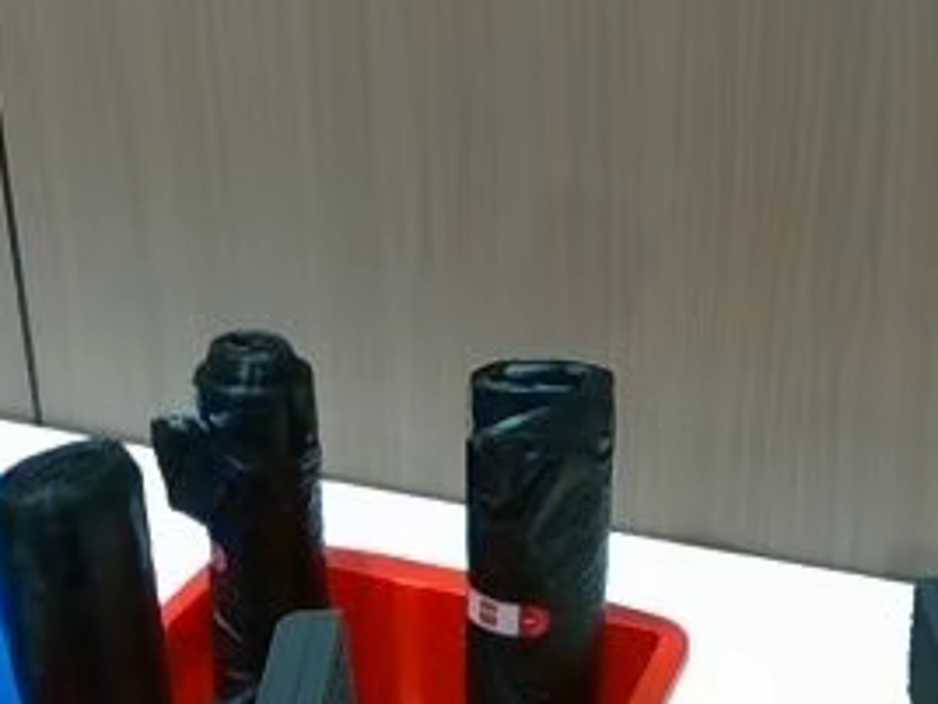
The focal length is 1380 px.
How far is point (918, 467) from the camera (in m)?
0.604
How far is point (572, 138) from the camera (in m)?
0.603
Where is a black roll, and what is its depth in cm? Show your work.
Location: (540, 450)
Endpoints: (470, 616), (600, 616)
Size in pixels = 600 − 470 = 130 px
True size ≈ 4.1 cm
Depth = focal length × true size ÷ size in pixels = 1380 × 4.1 ÷ 130 = 43.5 cm
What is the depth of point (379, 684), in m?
0.504
